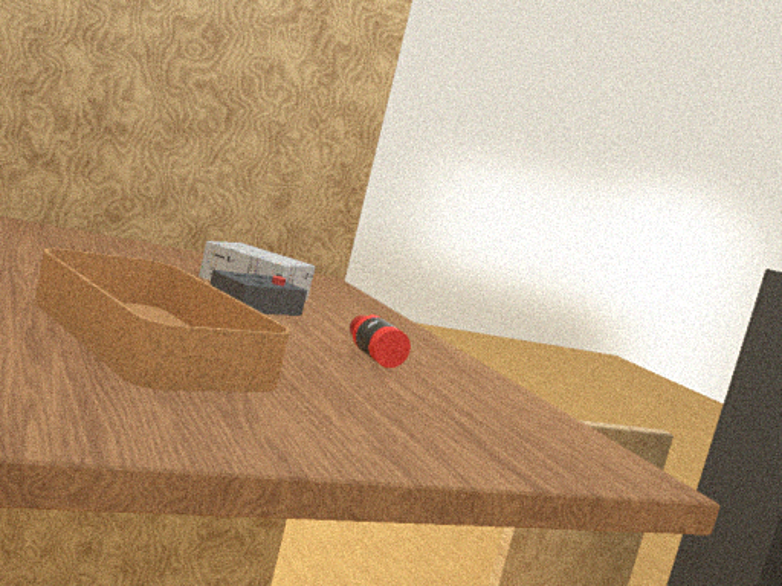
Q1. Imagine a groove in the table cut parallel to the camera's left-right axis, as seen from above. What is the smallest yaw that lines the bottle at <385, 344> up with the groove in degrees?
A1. 65

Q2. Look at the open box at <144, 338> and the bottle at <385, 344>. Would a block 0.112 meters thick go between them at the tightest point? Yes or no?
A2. yes

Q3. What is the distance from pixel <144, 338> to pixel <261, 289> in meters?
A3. 0.388

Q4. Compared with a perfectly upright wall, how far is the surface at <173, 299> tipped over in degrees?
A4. 0

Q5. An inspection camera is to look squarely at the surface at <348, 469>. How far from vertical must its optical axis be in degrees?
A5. 0

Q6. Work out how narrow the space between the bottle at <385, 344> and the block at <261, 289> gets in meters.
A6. 0.115

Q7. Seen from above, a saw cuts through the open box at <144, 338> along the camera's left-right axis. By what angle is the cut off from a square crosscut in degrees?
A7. 42

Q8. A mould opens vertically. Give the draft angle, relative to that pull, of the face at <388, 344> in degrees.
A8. 0

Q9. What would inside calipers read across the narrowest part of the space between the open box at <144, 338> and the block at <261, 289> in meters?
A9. 0.117

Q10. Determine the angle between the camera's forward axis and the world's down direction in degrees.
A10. 82

